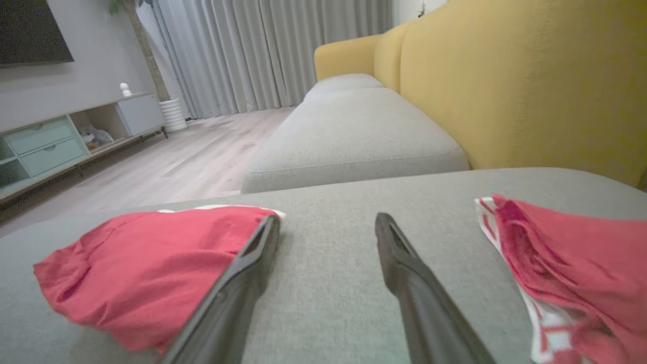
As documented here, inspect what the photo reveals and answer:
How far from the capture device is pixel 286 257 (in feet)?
0.795

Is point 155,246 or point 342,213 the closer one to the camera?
point 155,246

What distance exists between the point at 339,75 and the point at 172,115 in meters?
1.995

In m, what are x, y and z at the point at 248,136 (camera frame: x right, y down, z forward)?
(-0.696, -0.614, 2.308)

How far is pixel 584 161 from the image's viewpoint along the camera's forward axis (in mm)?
445

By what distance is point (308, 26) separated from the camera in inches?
119.82

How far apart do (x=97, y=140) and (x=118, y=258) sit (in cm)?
270.8

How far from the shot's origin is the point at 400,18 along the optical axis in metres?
2.574

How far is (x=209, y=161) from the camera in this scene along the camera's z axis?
5.940 feet

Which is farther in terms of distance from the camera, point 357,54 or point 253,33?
point 253,33

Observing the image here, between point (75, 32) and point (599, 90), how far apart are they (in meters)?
3.441

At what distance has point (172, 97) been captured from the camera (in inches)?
126.86

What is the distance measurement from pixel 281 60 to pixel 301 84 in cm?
38.0

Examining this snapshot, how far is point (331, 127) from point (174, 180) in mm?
1312

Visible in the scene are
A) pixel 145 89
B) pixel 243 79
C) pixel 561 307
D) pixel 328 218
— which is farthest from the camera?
pixel 243 79

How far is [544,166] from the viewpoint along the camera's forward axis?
1.519 ft

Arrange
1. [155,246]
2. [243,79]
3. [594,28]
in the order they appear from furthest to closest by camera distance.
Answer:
[243,79]
[594,28]
[155,246]

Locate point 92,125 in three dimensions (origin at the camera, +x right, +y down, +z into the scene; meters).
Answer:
(-2.124, -0.705, 2.205)

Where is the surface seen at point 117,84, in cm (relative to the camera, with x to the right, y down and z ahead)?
(-212.6, -121.9, 248.4)

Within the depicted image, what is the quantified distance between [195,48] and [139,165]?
2128 mm

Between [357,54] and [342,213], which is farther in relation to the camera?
[357,54]

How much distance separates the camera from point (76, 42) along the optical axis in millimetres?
2090

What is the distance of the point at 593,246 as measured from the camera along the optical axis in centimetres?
15.2
